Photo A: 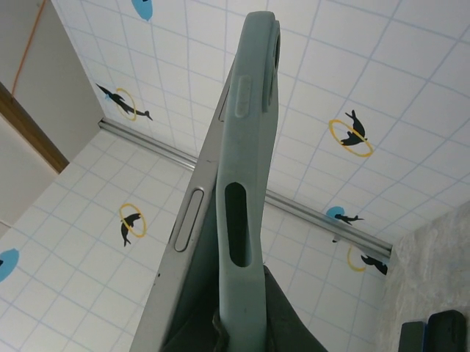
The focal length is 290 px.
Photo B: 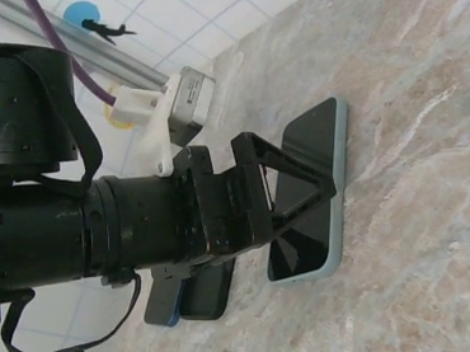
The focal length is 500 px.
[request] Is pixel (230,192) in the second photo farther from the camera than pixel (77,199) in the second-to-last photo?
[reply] no
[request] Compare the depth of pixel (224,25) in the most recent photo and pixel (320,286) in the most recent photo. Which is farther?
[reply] pixel (224,25) in the most recent photo
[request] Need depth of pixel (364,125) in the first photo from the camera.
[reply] 0.512 m
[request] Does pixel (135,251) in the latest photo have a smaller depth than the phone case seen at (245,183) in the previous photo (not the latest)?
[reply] no
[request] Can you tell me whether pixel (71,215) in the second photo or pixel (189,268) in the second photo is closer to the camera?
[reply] pixel (71,215) in the second photo
